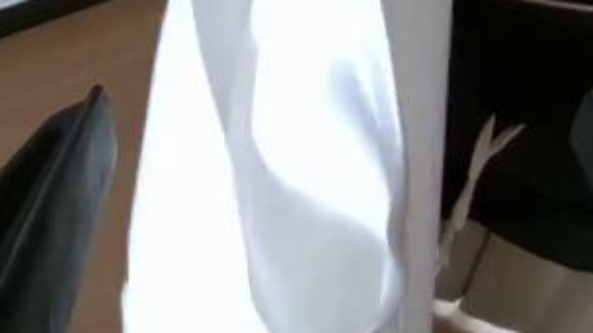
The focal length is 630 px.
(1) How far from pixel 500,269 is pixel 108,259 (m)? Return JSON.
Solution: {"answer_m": 0.85}
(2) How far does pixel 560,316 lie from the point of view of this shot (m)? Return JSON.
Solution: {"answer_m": 1.13}
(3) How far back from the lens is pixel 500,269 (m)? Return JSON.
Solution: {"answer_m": 1.18}
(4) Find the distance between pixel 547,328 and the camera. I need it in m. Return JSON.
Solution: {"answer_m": 1.20}
